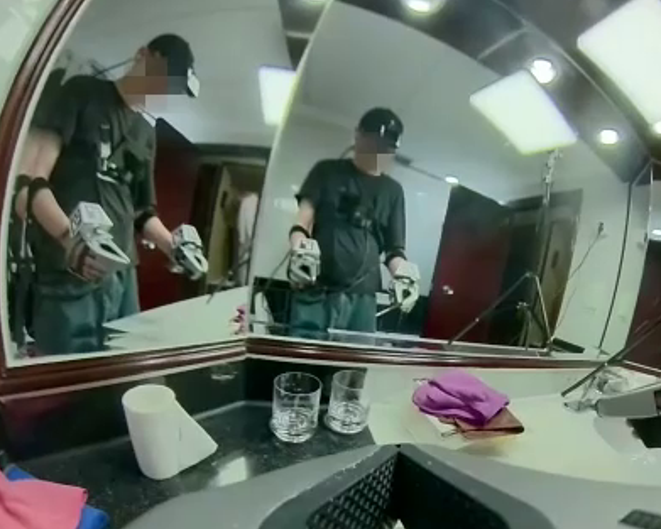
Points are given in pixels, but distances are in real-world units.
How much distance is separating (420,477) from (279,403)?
0.337 meters

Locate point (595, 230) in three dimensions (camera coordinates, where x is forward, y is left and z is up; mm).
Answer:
(1089, -1628, 310)

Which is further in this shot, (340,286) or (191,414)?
(340,286)

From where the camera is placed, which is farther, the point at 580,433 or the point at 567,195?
the point at 567,195

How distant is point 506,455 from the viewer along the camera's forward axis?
0.309 m

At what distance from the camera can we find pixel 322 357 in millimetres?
466

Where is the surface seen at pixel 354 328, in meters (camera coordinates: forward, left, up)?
(1.142, -0.102, -0.293)

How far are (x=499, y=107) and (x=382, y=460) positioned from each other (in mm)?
1233

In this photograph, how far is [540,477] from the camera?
1.73 inches

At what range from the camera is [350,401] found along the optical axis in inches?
15.37

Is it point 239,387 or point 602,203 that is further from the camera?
point 602,203

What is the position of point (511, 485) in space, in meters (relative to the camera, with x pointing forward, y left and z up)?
(0.045, -0.051, -0.065)

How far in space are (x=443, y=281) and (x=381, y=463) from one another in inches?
80.37

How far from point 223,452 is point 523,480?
1.317ft

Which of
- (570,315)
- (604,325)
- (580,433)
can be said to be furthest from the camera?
(570,315)

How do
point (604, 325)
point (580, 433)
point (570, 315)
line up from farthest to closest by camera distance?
point (570, 315), point (604, 325), point (580, 433)

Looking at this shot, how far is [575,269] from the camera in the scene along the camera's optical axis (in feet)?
3.897

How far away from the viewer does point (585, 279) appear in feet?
3.599

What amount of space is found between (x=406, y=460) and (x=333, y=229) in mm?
1089

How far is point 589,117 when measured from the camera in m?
0.742

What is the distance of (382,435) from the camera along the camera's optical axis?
1.267 ft

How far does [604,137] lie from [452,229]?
1256mm

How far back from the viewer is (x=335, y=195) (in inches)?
44.89
